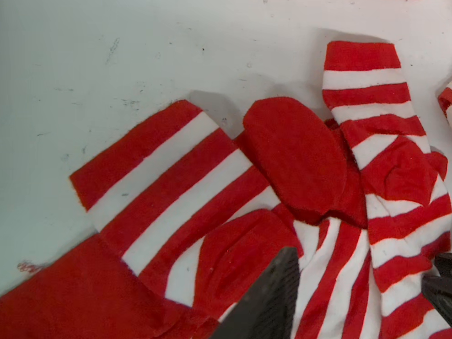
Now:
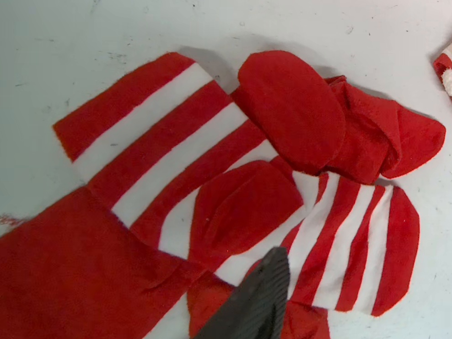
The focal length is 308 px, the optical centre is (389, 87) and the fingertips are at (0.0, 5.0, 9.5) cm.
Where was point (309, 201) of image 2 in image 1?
[309, 251]
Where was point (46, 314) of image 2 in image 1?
out of view
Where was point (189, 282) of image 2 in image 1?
[193, 328]
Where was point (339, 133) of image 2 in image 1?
[340, 178]
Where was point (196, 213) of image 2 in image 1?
[201, 262]
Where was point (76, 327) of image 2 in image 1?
out of view
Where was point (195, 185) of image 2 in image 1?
[200, 234]
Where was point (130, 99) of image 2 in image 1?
[141, 149]
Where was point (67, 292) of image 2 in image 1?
out of view
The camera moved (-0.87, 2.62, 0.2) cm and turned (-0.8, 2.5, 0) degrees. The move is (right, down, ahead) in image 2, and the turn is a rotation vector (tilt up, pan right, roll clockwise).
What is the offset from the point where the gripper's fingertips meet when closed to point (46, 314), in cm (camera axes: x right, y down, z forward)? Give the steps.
Match in image 1: out of view, so can't triangulate
Estimated depth: about 15.0 cm
Right of the camera: about -16.7 cm
Down from the camera: about 10.4 cm
From the fingertips = (right, down, depth) - fingertips = (-16.7, 10.4, 15.0) - (0.0, 5.0, 9.5) = (-16.7, 5.4, 5.5) cm
Between the fingers? no
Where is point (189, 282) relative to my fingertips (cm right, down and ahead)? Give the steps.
Match in image 1: (193, 328)
Lens distortion: small
Corrected for the turn = (193, 328) rotated by (0.8, -2.5, 0) degrees = (176, 328)
Shift in y = 328 - 282 = 46 px
Pixels from centre = 328 - 87 = 241 px
Depth = (focal length * move down - pixels from centre * move ahead) / shift = (308 * 2.62 - 241 * 0.2) / 46 = (806.96 - 48.2) / 46 = 758.76 / 46 = 16.5 cm
Right of the camera: about -10.7 cm
Down from the camera: about 9.8 cm
From the fingertips = (right, down, depth) - fingertips = (-10.7, 9.8, 16.5) - (0.0, 5.0, 9.5) = (-10.7, 4.8, 7.0) cm
Between the fingers? no
